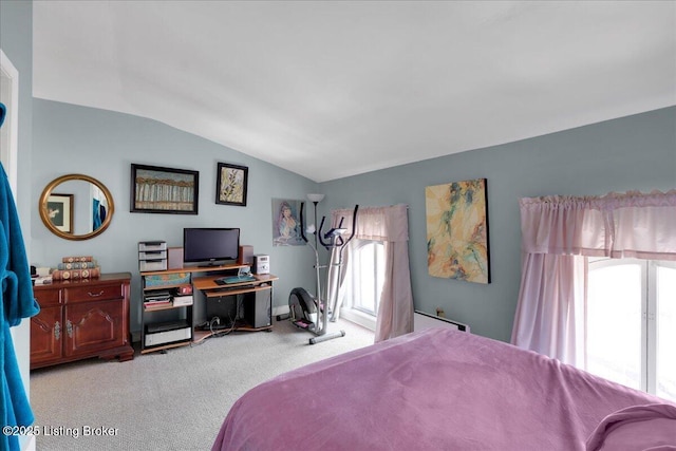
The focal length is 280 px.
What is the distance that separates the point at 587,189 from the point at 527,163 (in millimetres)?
463

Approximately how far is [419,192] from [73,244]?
389 centimetres

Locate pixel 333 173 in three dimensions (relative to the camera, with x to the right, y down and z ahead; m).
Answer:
(-0.07, -0.78, 4.27)

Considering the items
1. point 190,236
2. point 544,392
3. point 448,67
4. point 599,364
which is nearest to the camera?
point 544,392

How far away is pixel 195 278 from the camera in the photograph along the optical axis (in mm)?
3748

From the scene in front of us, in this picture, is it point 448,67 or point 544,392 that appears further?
point 448,67

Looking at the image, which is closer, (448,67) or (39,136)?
(448,67)

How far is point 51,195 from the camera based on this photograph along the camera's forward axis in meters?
2.99

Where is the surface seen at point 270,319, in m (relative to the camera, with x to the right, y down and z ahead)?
(-0.92, 1.29, 3.85)

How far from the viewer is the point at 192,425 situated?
1993 millimetres

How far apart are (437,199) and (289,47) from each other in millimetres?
1989

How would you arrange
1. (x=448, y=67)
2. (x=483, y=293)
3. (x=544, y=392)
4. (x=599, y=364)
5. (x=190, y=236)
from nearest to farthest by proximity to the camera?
(x=544, y=392) < (x=448, y=67) < (x=599, y=364) < (x=483, y=293) < (x=190, y=236)

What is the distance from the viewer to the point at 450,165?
288 centimetres

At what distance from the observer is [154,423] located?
2.00 m

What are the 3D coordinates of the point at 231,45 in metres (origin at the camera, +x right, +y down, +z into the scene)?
(-0.70, -1.19, 1.86)

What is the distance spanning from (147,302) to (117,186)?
4.69 feet

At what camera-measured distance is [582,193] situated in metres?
2.02

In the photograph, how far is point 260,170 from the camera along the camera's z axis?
434 centimetres

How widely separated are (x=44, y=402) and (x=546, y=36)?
13.5 ft

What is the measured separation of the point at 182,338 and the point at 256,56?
10.00ft

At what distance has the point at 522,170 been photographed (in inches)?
92.4

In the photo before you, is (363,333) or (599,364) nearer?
(599,364)

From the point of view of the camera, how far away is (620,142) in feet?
6.07
